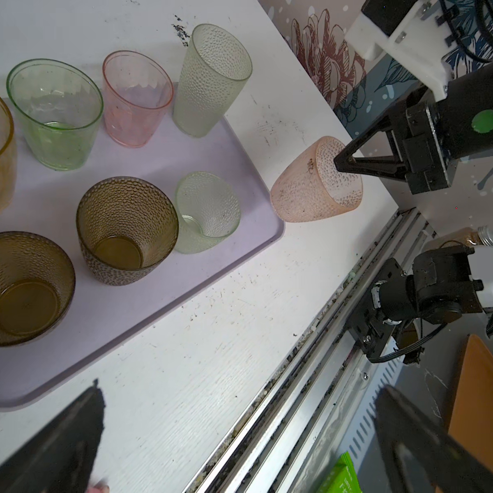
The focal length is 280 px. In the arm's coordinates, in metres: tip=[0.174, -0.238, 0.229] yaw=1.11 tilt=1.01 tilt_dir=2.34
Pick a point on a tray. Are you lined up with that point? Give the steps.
Tray: at (8, 375)
Where the gripper would land, going straight down: (129, 392)
Error right in the picture ≈ -0.097 m
Error up in the picture ≈ 0.013 m
Picture right, in the arm's axes = (cos(yaw), sin(yaw)) = (cos(1.11), sin(1.11)) = (0.445, 0.896)
Picture up, in the arm's axes = (-sin(yaw), cos(yaw)) = (-0.896, 0.445)
Move = error right · picture right + error up · picture up = -0.097 · (0.445, 0.896) + 0.013 · (-0.896, 0.445) = (-0.055, -0.081) m
Target = tip + move = (0.174, -0.238) + (-0.055, -0.081) = (0.119, -0.319) m
Length of the move = √((-0.055)² + (-0.081)²) = 0.098 m
Lined up (within 0.02 m)? 0.098 ≥ 0.02, so no
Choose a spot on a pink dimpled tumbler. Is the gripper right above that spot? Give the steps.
Pink dimpled tumbler: at (129, 130)
Where the gripper would land, going straight down: (129, 392)
Error right in the picture ≈ -0.047 m
Error up in the picture ≈ 0.251 m
Picture right, in the arm's axes = (cos(yaw), sin(yaw)) = (cos(1.11), sin(1.11)) = (0.445, 0.896)
Picture up, in the arm's axes = (-sin(yaw), cos(yaw)) = (-0.896, 0.445)
Move = error right · picture right + error up · picture up = -0.047 · (0.445, 0.896) + 0.251 · (-0.896, 0.445) = (-0.246, 0.070) m
Target = tip + move = (0.174, -0.238) + (-0.246, 0.070) = (-0.072, -0.168) m
Length of the move = √((-0.246)² + 0.070²) = 0.256 m
Lined up (within 0.02 m)? 0.256 ≥ 0.02, so no
